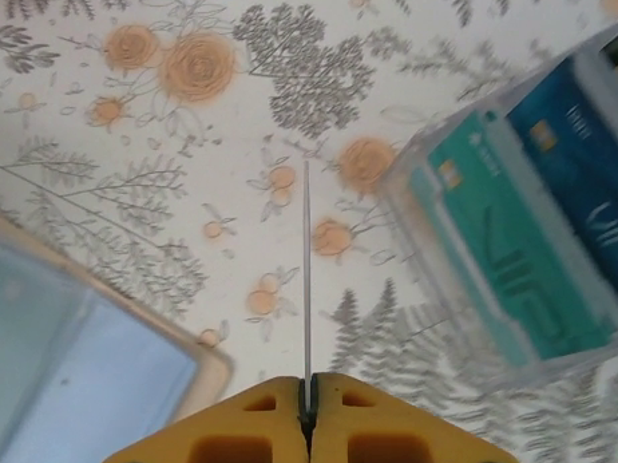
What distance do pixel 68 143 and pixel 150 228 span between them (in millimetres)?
68

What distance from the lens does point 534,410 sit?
0.226 m

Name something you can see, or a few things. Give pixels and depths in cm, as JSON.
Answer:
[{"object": "credit card", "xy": [517, 242], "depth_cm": 19.8}]

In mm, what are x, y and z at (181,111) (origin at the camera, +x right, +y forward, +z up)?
(-67, 273, 63)

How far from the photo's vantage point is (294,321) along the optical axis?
246 mm

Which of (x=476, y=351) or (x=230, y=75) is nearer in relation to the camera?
(x=476, y=351)

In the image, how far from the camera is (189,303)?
0.254 meters

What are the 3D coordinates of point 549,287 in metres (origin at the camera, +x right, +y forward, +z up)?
(0.087, 0.193, -0.020)

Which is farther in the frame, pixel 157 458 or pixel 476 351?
pixel 476 351

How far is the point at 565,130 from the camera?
0.620 feet

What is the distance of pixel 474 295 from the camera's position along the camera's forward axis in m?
0.228

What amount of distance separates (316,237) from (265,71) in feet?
0.301

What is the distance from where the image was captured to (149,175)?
0.883 ft

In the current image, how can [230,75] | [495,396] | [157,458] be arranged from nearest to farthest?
[157,458] < [495,396] < [230,75]

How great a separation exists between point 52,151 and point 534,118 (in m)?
0.237

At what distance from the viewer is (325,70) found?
0.266 m

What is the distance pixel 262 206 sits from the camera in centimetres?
25.8

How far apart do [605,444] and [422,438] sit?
194mm
